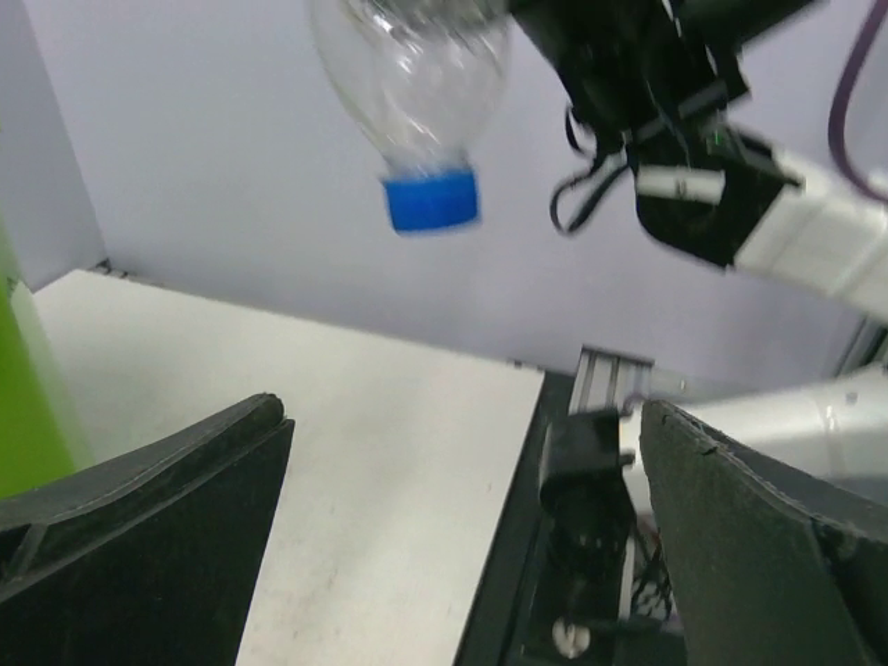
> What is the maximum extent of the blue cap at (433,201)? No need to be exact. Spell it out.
Three centimetres
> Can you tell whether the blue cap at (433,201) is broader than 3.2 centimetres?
Nope
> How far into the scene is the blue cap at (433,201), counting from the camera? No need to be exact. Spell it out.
Eighteen centimetres
